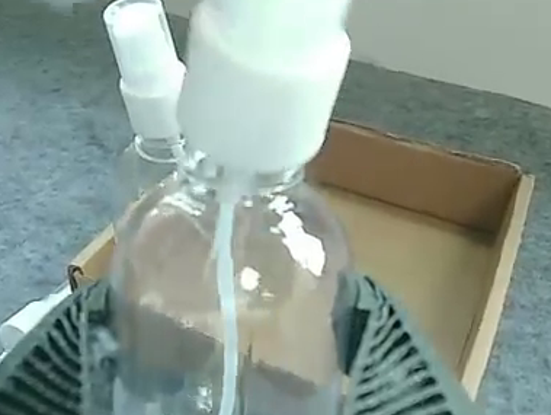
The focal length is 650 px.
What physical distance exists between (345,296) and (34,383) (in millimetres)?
52

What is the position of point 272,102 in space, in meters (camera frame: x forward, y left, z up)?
(0.092, 0.000, 0.015)

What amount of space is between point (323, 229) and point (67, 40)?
17.76 inches

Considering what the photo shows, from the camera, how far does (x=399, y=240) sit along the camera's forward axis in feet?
1.101

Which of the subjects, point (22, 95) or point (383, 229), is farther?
point (22, 95)

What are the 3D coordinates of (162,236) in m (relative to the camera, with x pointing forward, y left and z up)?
(0.107, 0.019, -0.005)

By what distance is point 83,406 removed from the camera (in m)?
0.095

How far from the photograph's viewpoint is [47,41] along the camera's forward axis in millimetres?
503

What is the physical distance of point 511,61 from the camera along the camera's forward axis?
1.473 ft

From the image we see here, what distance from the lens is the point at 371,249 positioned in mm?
330

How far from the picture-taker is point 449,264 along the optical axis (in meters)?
0.324

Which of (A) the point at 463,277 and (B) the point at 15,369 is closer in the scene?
(B) the point at 15,369

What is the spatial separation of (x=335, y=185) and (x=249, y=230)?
267mm

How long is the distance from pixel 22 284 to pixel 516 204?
22.7 centimetres

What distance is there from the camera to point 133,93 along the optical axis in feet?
0.665

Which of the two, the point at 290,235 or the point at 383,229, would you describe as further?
the point at 383,229

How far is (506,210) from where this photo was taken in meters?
0.326
